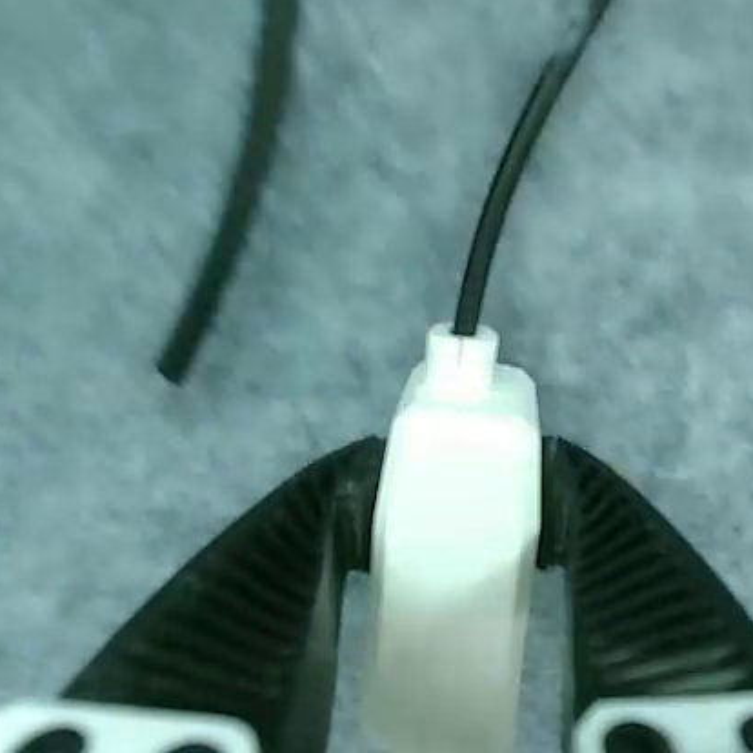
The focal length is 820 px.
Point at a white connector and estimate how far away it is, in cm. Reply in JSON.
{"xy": [457, 512], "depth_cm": 10.8}
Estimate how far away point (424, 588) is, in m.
0.11
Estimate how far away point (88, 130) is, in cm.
11.2
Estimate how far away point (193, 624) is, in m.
0.09
